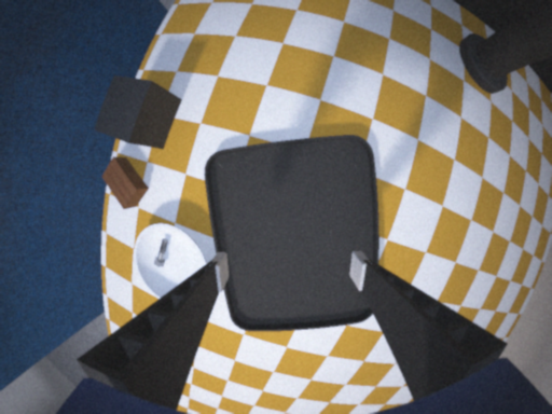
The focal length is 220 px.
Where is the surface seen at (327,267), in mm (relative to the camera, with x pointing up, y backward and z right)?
(-64, -220, 53)

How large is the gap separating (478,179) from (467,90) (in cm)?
11.7

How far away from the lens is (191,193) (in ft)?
0.741

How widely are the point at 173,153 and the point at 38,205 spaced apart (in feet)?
1.288

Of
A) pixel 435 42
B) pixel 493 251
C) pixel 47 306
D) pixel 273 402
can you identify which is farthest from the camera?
pixel 47 306

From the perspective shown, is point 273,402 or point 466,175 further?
point 273,402

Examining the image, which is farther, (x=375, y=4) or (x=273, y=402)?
(x=273, y=402)

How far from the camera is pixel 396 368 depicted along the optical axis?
23.5 cm

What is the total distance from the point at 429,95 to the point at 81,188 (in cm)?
69.3

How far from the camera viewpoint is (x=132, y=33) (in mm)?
343

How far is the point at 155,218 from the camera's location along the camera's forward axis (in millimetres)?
234

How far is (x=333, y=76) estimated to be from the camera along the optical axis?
0.196 metres

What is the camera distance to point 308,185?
0.691ft

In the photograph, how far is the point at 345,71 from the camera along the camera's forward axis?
19.4cm

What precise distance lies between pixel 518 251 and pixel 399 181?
0.279 meters

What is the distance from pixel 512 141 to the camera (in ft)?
0.576

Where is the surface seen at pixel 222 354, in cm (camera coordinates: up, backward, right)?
(-20.5, -25.3, -7.4)
